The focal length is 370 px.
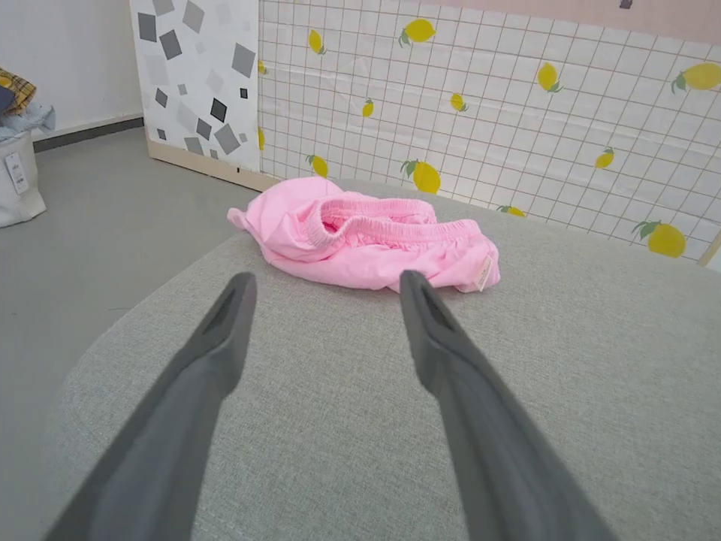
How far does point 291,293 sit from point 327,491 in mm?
170

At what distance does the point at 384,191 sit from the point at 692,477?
0.455 meters

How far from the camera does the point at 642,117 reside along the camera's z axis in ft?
2.799

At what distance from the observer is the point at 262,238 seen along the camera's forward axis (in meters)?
0.346

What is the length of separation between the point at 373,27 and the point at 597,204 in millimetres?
715

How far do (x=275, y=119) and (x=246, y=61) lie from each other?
0.624 feet

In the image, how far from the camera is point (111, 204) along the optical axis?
1.152 m

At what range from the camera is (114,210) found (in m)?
1.123

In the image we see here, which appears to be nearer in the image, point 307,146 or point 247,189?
point 307,146

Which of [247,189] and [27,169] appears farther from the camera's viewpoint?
[247,189]

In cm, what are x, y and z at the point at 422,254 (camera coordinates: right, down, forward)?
(5.5, -1.6, 35.0)

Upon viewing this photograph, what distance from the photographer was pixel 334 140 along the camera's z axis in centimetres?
112.8

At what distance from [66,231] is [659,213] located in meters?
1.579

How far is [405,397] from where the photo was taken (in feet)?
0.888

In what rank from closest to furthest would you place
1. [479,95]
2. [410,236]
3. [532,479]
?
1. [532,479]
2. [410,236]
3. [479,95]

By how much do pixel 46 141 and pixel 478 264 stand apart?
1.887 m

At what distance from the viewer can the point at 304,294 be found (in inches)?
13.54

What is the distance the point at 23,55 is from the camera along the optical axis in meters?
1.179

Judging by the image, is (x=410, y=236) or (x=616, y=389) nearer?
(x=616, y=389)

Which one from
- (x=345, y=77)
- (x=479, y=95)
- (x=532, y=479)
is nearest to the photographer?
(x=532, y=479)

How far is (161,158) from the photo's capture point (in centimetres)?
143.6

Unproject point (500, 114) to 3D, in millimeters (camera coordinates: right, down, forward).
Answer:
(342, -386, 943)

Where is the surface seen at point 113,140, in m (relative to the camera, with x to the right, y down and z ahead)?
(-1.184, -0.626, 1.613)
